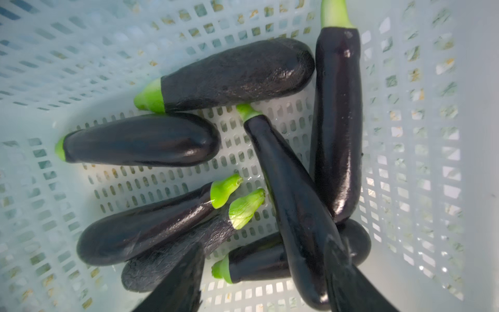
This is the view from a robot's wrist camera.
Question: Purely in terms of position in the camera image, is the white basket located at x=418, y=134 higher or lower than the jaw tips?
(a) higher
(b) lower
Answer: a

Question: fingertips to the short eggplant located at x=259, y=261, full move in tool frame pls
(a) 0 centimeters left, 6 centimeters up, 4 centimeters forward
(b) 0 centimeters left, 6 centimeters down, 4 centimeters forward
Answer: b

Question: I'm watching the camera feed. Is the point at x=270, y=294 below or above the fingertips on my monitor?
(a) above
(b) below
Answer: b

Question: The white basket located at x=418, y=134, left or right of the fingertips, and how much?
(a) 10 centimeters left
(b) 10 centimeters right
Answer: b

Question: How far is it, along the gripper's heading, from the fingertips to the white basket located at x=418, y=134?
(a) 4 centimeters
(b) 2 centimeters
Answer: a

